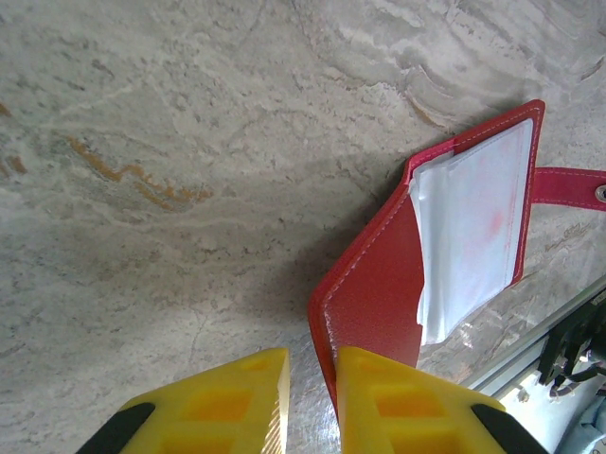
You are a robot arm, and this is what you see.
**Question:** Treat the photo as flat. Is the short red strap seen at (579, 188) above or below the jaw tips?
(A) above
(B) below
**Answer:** A

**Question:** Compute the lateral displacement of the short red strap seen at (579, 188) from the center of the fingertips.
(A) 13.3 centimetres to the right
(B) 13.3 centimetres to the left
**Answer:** A

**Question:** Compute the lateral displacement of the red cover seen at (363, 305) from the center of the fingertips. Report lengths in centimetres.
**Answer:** 1.7 centimetres to the right.

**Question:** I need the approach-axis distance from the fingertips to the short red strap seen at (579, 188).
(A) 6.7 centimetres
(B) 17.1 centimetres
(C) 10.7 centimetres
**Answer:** C

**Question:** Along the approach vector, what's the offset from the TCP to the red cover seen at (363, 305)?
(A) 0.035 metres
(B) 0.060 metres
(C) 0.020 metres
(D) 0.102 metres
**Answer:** A

